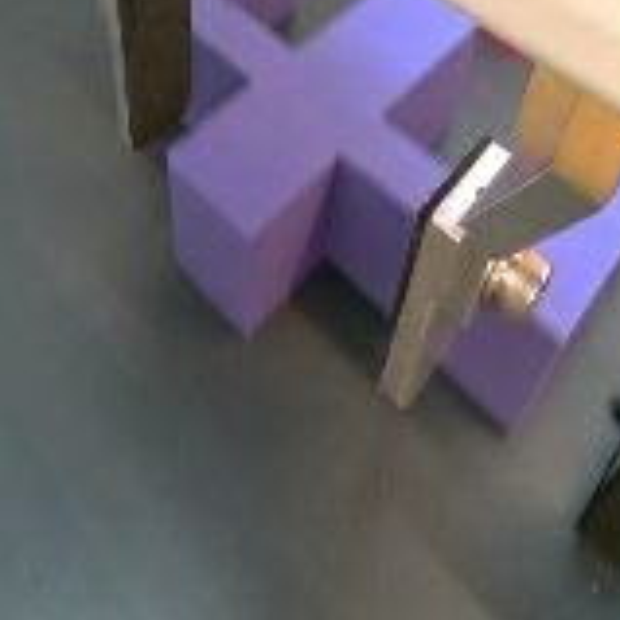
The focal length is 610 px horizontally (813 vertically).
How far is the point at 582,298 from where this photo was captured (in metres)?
0.145

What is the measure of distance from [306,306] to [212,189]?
0.040 meters

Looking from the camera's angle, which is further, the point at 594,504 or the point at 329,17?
the point at 329,17

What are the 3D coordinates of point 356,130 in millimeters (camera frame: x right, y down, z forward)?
(12, -35, 165)

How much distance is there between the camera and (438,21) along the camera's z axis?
19.4 centimetres

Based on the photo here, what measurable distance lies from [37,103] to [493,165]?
0.158 meters

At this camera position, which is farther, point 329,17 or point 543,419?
point 329,17

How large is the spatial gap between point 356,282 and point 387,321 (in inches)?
0.48

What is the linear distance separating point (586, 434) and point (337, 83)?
95mm

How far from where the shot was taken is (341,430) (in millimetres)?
155

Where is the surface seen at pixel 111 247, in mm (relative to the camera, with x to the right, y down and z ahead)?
(-59, -14, 175)

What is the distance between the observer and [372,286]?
0.174 m

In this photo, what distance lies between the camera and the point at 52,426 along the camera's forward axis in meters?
0.145

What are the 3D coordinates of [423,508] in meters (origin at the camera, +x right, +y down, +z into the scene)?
(0.026, 0.036, 0.148)

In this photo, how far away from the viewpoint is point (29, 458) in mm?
140

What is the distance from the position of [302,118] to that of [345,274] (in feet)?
0.119

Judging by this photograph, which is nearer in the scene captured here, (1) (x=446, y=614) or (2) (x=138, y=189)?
(1) (x=446, y=614)

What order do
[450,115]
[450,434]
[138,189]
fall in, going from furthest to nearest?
[450,115], [138,189], [450,434]

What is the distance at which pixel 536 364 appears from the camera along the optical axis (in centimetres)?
14.7

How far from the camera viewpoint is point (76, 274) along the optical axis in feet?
0.555

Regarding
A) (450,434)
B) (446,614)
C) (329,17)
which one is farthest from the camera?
(329,17)

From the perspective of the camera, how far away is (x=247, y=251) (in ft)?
0.478

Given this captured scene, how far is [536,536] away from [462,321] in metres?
0.058
